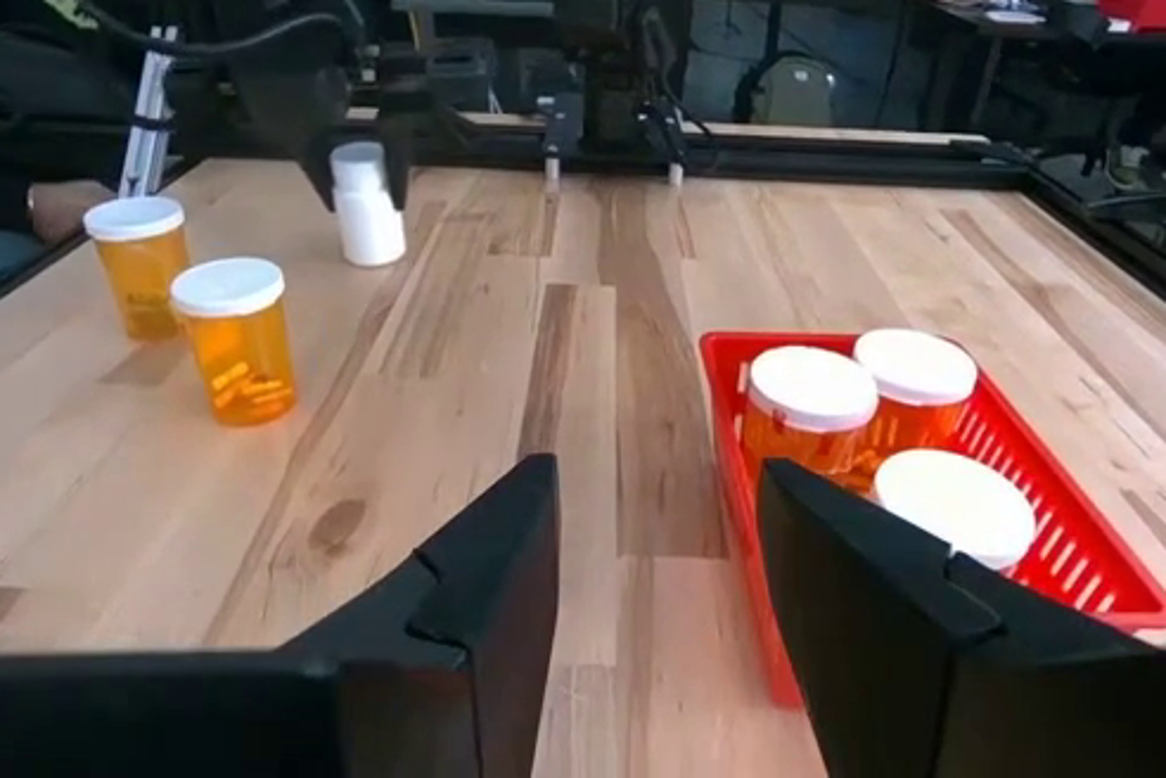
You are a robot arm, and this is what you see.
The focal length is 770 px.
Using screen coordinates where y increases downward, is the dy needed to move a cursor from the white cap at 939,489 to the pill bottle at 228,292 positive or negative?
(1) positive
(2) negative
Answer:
(2) negative
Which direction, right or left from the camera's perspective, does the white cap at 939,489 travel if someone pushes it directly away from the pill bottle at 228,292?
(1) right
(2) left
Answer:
(1) right
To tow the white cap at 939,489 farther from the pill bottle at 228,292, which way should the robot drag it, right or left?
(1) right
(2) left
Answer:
(1) right
